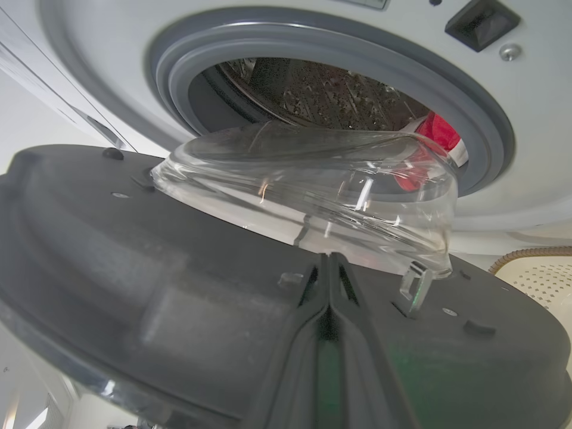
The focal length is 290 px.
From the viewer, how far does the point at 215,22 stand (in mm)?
183

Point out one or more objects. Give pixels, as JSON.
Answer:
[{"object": "grey ring", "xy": [475, 120]}]

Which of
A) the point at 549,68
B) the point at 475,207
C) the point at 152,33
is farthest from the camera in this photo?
the point at 475,207

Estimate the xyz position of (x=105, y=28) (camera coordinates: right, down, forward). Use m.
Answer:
(-0.132, -0.136, 0.218)

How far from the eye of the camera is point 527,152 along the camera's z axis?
0.683ft

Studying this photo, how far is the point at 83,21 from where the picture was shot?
212mm

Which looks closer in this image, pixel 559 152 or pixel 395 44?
pixel 395 44

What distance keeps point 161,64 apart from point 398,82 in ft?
0.633

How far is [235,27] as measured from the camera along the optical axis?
0.589 ft

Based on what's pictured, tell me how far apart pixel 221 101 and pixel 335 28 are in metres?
0.237

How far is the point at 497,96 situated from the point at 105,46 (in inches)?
11.55

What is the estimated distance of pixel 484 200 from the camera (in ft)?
1.096

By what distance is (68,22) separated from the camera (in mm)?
213

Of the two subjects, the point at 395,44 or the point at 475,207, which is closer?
the point at 395,44

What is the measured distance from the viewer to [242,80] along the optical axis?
398mm

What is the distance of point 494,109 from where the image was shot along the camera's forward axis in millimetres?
174

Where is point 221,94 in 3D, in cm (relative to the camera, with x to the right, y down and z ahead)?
(-7.8, -14.6, 36.1)
